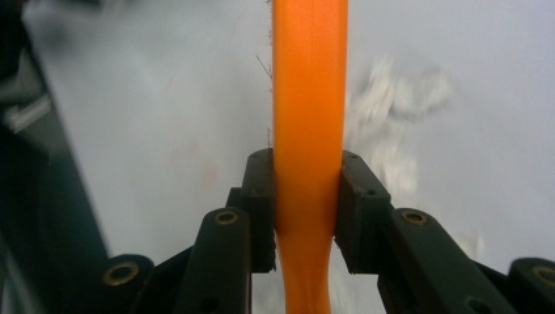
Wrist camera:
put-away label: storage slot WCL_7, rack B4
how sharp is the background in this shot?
blurry and out of focus

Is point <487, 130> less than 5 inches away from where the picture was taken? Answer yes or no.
no

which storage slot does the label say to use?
the label says storage slot WCL_7.

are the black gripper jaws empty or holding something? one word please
holding

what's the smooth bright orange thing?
it looks like a long plastic handle.

